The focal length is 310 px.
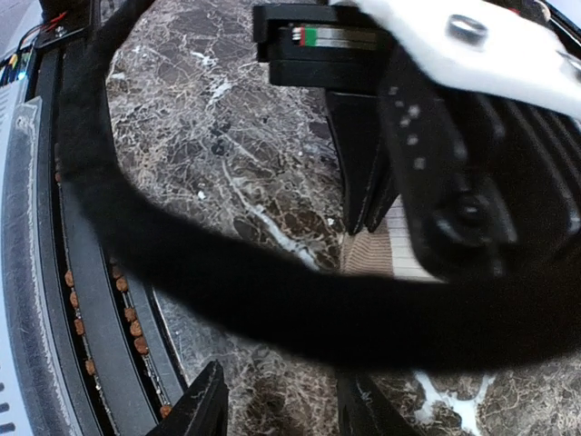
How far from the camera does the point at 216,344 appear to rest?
13.0cm

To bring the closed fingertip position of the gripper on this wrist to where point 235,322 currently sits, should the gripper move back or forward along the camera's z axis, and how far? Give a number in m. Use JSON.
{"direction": "forward", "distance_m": 0.043}

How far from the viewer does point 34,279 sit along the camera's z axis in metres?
0.129

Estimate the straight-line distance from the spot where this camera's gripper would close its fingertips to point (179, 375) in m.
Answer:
0.057

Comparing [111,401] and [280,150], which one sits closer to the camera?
[111,401]

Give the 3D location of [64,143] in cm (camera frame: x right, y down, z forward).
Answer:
(-15.4, -5.2, 17.8)

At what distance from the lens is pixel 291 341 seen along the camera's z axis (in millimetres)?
134

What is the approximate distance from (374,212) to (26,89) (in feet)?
1.012

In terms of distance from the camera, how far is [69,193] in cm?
15.9

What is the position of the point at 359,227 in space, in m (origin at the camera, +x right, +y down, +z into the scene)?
(0.038, 0.004, 0.148)

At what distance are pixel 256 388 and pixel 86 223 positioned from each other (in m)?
0.125

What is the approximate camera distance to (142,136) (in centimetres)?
18.2

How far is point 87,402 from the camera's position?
0.108 metres

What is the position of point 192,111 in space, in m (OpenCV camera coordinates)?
(-0.060, -0.072, 0.196)

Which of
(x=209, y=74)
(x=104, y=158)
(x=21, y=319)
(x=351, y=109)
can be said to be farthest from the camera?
(x=209, y=74)

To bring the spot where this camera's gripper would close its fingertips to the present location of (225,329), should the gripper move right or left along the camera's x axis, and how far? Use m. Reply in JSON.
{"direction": "left", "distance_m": 0.026}

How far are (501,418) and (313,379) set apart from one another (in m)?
0.112

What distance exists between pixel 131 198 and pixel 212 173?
4.9cm

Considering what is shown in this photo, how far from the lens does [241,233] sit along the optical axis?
15.7 centimetres

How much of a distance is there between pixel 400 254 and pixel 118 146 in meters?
0.181

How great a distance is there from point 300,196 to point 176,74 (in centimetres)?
14.3

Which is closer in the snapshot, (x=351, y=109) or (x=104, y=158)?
(x=351, y=109)

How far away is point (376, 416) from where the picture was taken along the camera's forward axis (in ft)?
0.202

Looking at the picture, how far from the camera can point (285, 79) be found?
3.61 inches

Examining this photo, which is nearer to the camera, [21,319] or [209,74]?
[21,319]

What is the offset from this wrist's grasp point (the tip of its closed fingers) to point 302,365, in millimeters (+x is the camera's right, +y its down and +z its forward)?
(9, 14, 35)

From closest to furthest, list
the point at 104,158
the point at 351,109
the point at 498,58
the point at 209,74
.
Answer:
the point at 498,58, the point at 351,109, the point at 104,158, the point at 209,74
